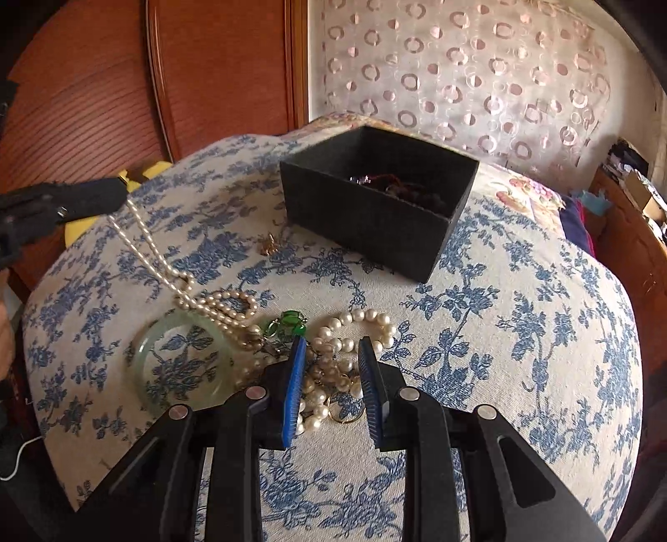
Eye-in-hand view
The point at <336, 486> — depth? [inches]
roughly 3.7 inches
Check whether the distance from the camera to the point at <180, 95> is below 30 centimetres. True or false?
false
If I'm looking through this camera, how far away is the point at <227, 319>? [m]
roughly 0.149 metres
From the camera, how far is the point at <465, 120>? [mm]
roughly 1434 millimetres
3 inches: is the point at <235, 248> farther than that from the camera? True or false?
true
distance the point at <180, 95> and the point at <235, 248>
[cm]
roughly 85.3 centimetres
